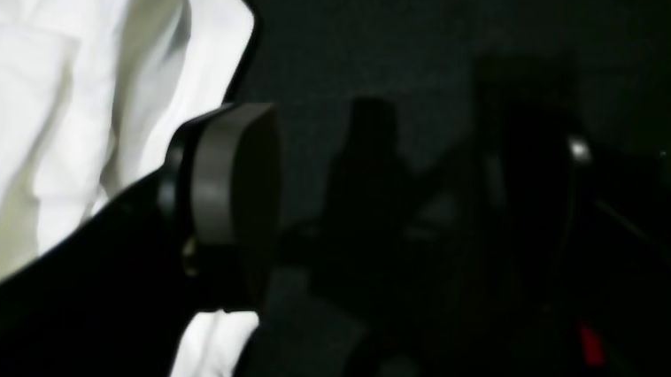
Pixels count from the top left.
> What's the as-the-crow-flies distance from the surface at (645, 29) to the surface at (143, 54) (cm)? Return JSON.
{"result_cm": 21.6}
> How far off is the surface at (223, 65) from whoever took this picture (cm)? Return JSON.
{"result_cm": 21.2}
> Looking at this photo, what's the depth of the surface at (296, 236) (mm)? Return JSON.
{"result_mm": 214}
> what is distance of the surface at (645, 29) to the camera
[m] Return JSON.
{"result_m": 0.195}
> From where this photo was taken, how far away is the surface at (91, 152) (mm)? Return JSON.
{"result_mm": 193}
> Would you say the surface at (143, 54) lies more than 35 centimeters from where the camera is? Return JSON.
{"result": false}
